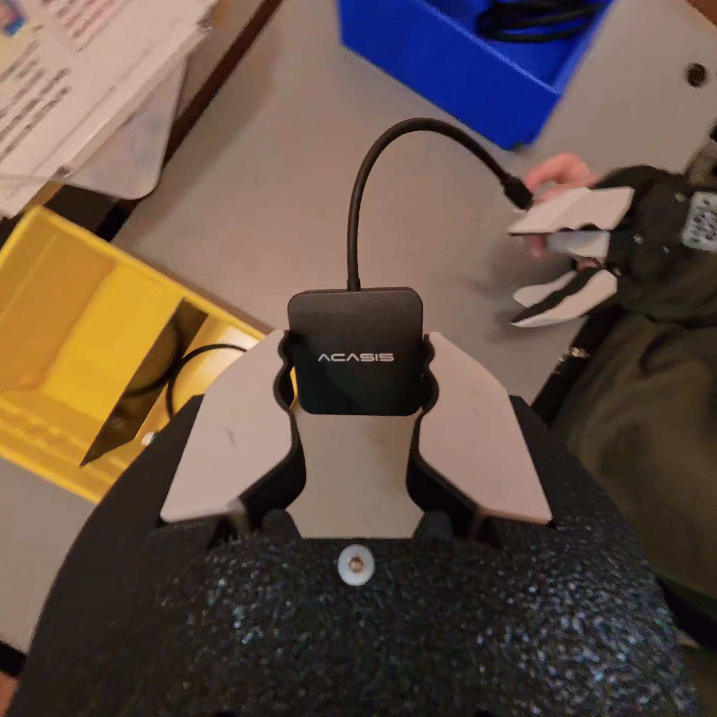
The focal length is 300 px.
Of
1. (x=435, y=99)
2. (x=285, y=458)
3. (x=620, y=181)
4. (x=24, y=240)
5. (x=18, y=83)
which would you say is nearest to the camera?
(x=285, y=458)

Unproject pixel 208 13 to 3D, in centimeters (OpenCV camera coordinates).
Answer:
(-14.1, -32.3, 28.2)

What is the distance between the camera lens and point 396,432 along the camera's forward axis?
16.10 inches

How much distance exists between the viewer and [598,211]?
213 mm

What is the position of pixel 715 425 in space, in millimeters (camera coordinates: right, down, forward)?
(370, 70, 312)

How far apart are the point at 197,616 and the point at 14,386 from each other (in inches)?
18.60

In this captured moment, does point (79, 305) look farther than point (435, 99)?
No

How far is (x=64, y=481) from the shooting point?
0.28 meters

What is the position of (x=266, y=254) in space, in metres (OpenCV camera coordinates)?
(-0.120, -0.135, 0.393)

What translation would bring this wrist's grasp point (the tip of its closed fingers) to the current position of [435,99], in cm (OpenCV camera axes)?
(10.2, -33.1, 25.4)

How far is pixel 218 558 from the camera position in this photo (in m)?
0.05

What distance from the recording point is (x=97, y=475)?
0.992 feet

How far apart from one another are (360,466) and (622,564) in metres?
0.37

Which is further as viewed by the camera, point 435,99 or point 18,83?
point 435,99

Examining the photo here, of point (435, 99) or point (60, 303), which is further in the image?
point (435, 99)

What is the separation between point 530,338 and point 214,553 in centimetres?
46.1

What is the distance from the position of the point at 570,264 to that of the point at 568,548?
483mm

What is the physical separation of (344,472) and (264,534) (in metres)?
0.37

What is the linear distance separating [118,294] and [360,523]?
429mm

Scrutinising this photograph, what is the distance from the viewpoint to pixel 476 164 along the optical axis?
1.353ft

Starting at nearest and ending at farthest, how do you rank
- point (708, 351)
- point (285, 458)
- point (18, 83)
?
point (285, 458)
point (18, 83)
point (708, 351)

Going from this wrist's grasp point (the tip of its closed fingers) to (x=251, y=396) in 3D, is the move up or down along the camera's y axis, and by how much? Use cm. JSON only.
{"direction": "down", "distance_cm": 2.2}

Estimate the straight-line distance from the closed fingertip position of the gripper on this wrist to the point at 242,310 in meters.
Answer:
0.29

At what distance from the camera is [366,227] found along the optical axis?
40.2 centimetres

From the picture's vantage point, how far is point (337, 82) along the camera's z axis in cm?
39.6

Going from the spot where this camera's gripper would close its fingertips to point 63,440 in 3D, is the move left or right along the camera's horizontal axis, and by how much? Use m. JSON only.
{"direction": "left", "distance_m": 0.312}

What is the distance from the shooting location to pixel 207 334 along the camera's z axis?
385 millimetres
